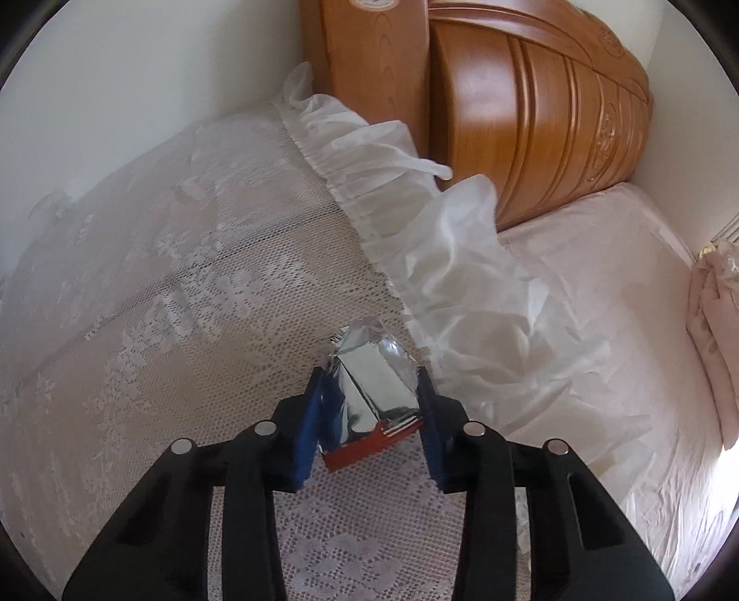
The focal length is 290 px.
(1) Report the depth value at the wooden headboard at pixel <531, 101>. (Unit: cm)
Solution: 32 centimeters.
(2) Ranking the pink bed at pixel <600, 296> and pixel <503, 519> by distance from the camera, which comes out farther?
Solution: The pink bed at pixel <600, 296>.
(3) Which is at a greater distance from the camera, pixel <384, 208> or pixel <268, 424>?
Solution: Pixel <384, 208>.
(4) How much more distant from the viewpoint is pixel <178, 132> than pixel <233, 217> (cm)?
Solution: 10 centimeters.
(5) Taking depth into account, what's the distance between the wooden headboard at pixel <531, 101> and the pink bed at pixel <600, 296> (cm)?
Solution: 47 centimeters.
